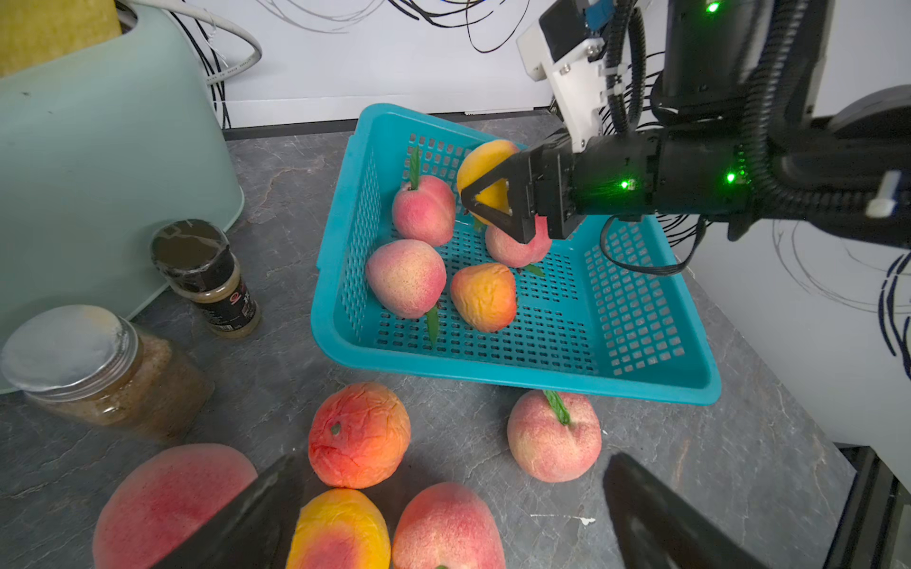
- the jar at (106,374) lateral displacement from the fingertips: Left 170 millimetres
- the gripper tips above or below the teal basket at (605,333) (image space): Below
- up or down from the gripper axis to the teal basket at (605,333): Down
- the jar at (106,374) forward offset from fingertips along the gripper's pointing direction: 59 millimetres
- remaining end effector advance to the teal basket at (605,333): 264 millimetres
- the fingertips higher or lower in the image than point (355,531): Higher
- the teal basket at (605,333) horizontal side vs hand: Right
